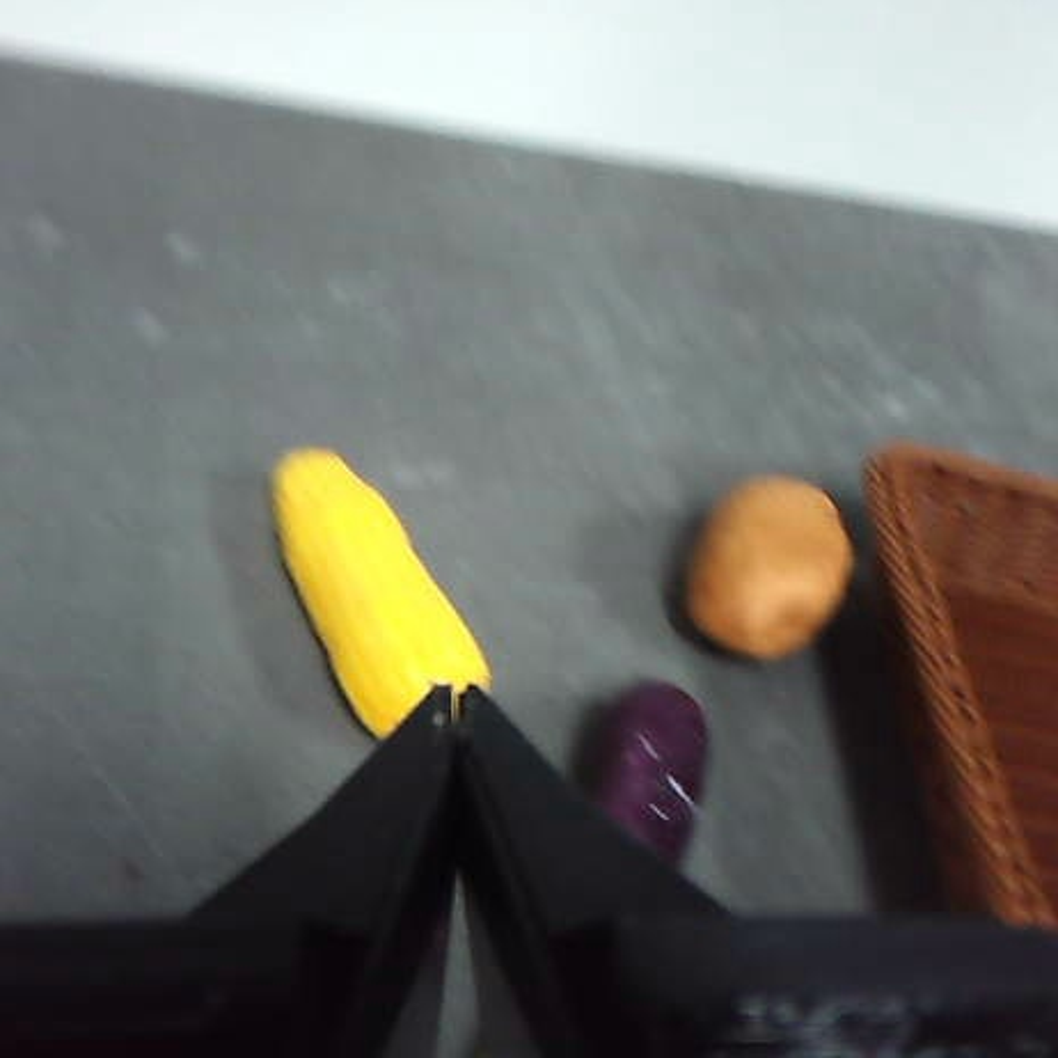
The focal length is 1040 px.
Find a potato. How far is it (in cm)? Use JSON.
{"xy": [770, 564], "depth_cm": 39.7}
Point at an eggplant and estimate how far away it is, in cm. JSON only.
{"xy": [649, 766], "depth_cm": 33.0}
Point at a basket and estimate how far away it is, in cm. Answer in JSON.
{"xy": [1033, 692], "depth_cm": 45.7}
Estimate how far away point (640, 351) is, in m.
0.579
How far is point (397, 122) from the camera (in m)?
0.697
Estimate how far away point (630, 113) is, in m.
0.734
